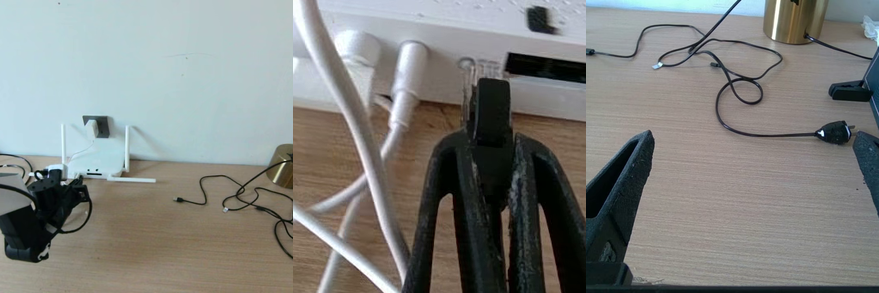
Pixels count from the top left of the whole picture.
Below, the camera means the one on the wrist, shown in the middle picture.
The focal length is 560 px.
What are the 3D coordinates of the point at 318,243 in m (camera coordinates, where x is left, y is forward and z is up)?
(0.036, 0.162, -0.029)

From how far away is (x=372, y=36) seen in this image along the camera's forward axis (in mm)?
175

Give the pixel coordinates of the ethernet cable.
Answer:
(488, 112)

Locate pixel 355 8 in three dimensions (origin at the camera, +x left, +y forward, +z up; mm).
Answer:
(26, 171, 41)

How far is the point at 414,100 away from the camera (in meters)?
0.165

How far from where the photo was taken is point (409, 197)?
17.4 cm

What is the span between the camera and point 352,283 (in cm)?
15.5

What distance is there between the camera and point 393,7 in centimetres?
17.1

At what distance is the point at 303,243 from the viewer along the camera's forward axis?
0.161m

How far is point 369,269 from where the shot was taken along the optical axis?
0.453ft

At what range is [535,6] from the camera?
0.574 ft

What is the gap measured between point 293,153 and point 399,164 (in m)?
0.034
